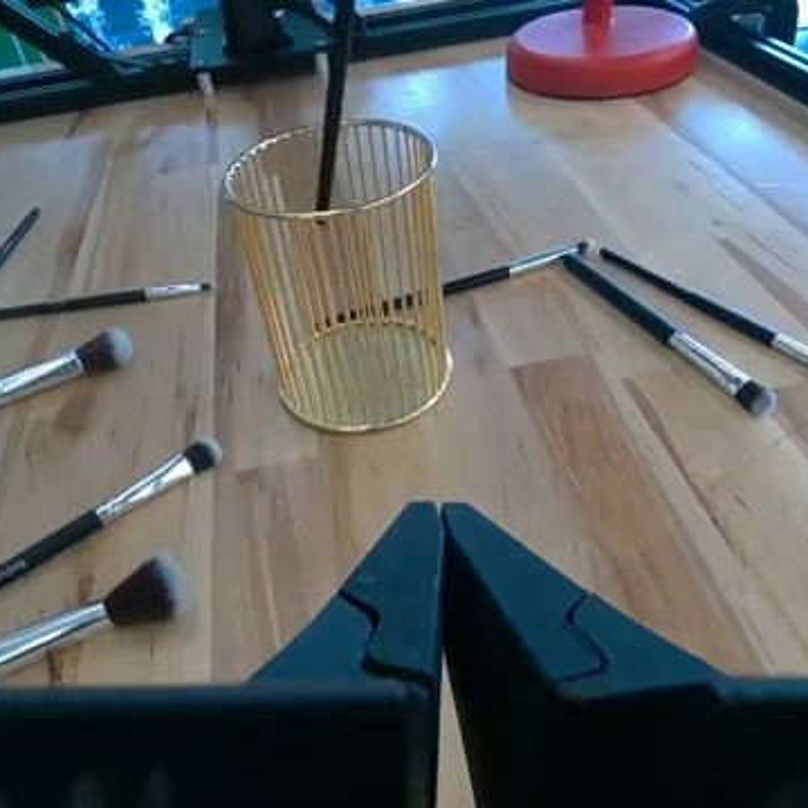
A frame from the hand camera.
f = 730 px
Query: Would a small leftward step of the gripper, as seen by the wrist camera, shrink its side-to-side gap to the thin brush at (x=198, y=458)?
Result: yes
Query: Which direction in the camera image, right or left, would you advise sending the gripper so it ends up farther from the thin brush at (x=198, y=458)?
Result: right
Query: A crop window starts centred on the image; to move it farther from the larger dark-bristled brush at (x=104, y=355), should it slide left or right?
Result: right
